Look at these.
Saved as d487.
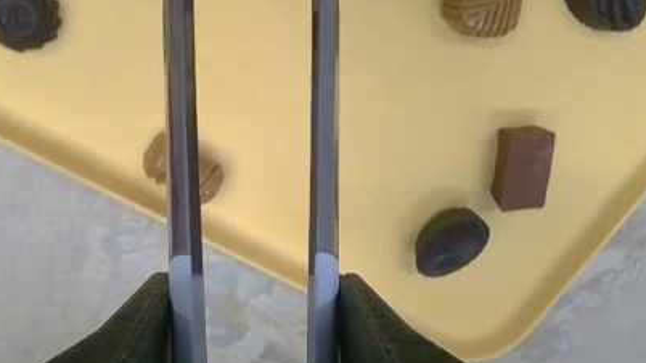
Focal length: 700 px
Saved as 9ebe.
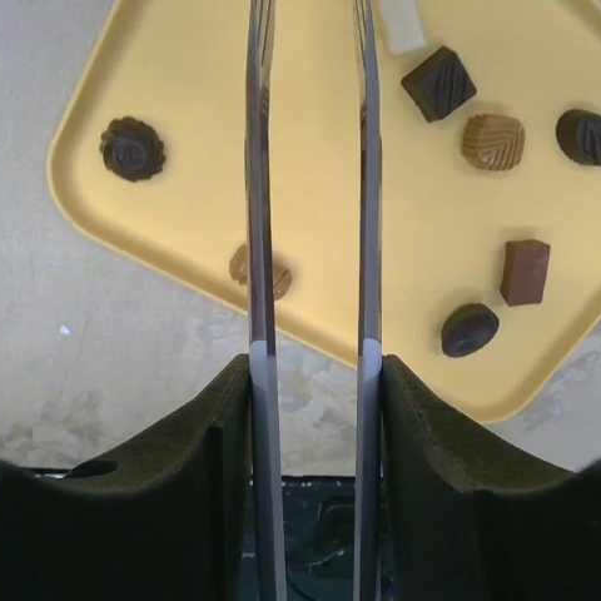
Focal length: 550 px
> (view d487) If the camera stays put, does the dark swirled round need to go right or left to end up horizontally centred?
right
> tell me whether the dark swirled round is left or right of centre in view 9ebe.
left
